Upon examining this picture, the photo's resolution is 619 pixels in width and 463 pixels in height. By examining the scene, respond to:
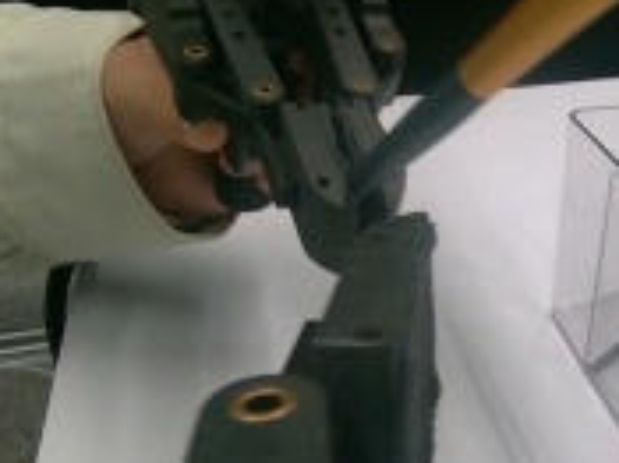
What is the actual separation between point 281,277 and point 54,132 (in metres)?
0.13

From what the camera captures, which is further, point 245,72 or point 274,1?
point 274,1

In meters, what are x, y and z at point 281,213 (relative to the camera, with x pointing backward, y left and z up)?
(-0.434, 0.013, 0.010)

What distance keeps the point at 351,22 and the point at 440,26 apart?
89.0cm

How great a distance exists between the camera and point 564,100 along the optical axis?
546mm

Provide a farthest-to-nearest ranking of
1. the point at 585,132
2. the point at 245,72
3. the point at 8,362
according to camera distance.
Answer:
the point at 8,362
the point at 585,132
the point at 245,72

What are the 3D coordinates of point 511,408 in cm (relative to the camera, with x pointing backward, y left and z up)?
(-29.7, -8.0, -7.1)

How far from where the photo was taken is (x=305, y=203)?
184 millimetres

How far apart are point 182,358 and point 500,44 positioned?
0.26 m

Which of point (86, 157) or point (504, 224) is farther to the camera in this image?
point (504, 224)

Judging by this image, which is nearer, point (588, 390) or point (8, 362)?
point (588, 390)

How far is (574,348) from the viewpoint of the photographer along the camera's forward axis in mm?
317

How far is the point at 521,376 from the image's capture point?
31.1 cm

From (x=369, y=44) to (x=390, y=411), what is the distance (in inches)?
6.52

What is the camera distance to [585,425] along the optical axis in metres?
0.28

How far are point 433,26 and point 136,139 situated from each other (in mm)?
839

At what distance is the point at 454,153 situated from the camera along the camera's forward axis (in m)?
0.48

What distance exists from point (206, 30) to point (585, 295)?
0.18m

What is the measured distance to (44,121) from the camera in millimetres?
300

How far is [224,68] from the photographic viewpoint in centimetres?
21.5

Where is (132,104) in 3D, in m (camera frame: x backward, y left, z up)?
(-0.293, 0.060, 0.045)

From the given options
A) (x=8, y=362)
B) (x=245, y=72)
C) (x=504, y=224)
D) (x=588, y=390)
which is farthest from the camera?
(x=8, y=362)

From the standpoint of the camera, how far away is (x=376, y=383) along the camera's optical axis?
0.07 meters
